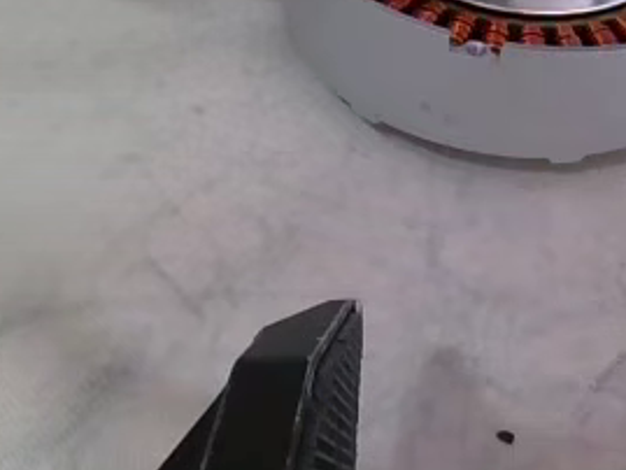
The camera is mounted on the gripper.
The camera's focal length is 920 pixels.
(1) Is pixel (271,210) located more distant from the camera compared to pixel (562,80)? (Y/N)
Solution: Y
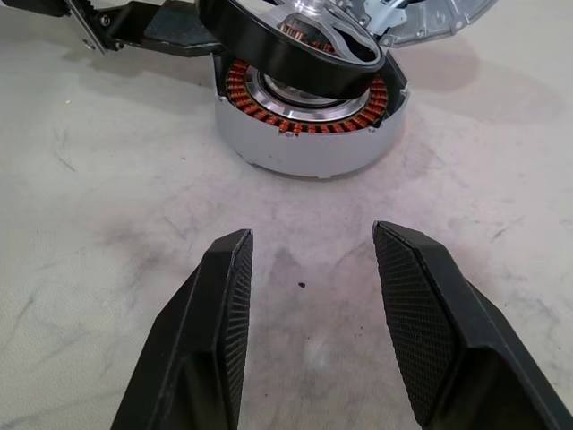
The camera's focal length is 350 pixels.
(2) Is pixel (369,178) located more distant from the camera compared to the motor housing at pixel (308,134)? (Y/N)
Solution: Y
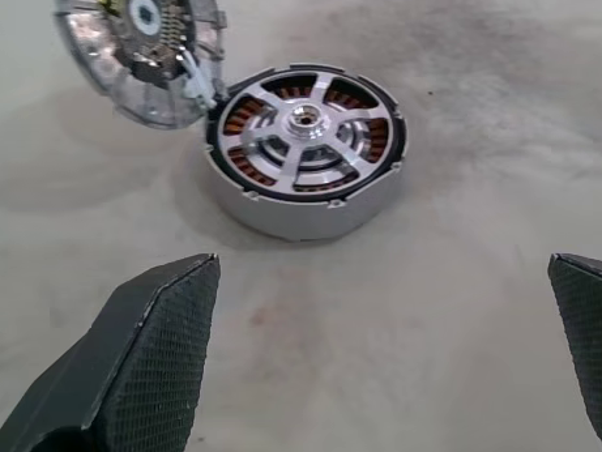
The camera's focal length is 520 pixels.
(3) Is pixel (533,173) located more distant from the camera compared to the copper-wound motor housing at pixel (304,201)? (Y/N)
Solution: Y
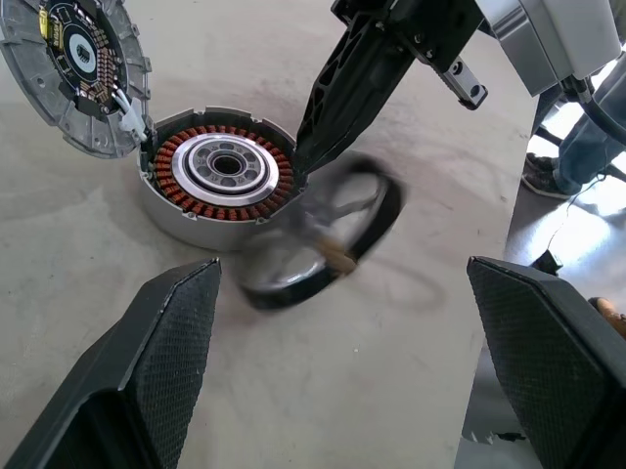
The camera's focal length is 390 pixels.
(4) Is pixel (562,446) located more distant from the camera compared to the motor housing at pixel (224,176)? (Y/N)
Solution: N
